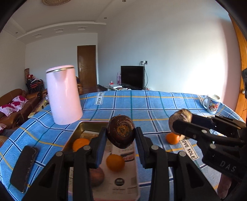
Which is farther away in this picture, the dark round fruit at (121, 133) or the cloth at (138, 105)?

The cloth.

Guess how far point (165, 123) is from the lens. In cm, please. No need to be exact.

Roughly 32 cm.

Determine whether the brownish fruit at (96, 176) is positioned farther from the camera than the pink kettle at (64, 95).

No.

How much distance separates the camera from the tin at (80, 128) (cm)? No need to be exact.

Roughly 26 cm.

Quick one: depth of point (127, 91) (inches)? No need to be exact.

Roughly 19 in.

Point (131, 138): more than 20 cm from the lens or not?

No.

